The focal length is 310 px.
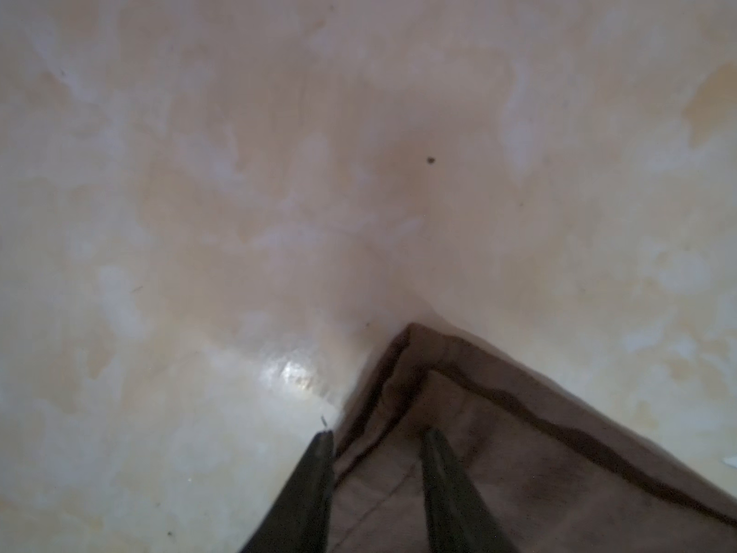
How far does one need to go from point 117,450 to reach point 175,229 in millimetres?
86

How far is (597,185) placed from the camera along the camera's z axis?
87 millimetres

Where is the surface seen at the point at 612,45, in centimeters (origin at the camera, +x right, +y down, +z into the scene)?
(6.4, -5.7, 8.0)

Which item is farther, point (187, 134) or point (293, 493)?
point (187, 134)

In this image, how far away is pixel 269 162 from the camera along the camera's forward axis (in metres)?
0.09

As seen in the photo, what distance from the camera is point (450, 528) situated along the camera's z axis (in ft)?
0.21

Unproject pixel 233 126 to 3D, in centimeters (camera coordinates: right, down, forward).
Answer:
(-4.0, -4.2, 9.2)

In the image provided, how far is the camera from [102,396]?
11.7cm

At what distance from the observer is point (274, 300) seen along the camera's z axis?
103 millimetres

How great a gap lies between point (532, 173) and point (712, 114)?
0.05 m

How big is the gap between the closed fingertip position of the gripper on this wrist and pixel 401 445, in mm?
17

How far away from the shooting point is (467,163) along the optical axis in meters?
0.09

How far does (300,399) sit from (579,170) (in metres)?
0.11

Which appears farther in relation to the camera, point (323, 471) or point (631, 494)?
point (631, 494)

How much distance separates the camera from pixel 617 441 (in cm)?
10.4

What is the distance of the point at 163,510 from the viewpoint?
12.7 centimetres

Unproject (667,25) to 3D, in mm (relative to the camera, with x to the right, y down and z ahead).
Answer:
(77, -61, 78)

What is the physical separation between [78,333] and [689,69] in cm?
20.3

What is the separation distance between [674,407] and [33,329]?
222 millimetres

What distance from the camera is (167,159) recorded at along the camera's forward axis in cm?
9.6

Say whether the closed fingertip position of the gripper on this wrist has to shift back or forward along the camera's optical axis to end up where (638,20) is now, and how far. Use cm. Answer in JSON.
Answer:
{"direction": "back", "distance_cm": 1.8}

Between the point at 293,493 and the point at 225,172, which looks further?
the point at 225,172

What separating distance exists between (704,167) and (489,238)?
0.200 ft

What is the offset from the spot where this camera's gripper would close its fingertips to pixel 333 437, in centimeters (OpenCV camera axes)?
(-1.5, 0.4, 1.5)

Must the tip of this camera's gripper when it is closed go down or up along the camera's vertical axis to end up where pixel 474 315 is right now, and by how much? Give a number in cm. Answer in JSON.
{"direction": "up", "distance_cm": 3.8}
